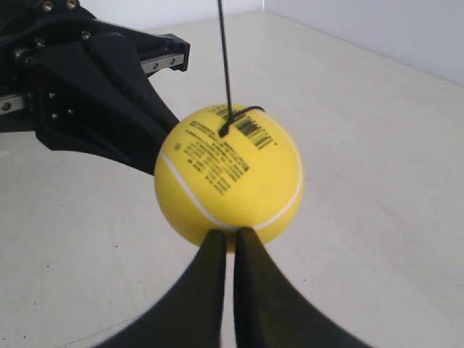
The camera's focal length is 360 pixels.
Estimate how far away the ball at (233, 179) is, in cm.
12.6
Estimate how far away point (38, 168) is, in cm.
39.6
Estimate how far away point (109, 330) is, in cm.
24.1
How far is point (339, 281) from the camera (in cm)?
26.5
